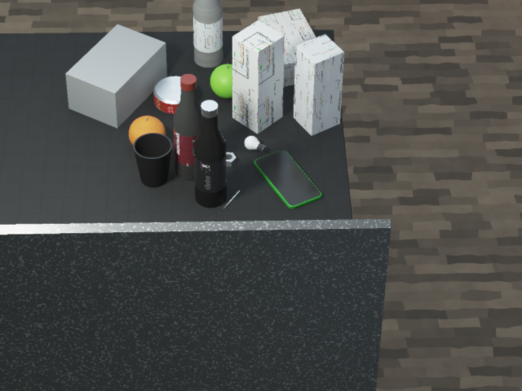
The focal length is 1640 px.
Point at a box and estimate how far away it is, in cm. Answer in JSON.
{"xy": [258, 76], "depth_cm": 316.5}
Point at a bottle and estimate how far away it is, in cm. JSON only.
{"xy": [186, 128], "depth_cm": 307.5}
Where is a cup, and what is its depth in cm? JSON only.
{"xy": [152, 158], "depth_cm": 308.8}
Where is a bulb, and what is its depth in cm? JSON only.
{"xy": [254, 144], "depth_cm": 321.6}
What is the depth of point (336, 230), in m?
2.530
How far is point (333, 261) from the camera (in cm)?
257.6
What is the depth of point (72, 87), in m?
3.269
